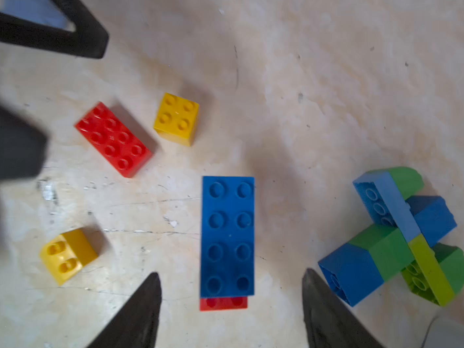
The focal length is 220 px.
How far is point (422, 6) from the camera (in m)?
0.288
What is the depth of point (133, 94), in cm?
22.7
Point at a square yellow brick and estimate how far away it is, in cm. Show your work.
Location: (177, 117)
Opposite edges: (157, 113), (196, 125)
Span in pixels = sqrt((196 - 157)**2 + (125 - 113)**2) = 41 px
Physical span ~ 3.5 cm
Depth = focal length * physical span / span in pixels = 220 * 3.5 / 41 = 18.8 cm
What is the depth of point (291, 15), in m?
0.261
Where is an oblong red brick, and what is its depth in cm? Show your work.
Location: (113, 139)
Opposite edges: (100, 154), (126, 128)
Span in pixels = sqrt((126 - 100)**2 + (154 - 128)**2) = 37 px
Physical span ~ 3.1 cm
Depth = focal length * physical span / span in pixels = 220 * 3.1 / 37 = 18.4 cm
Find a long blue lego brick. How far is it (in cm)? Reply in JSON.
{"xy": [227, 234], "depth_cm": 12.6}
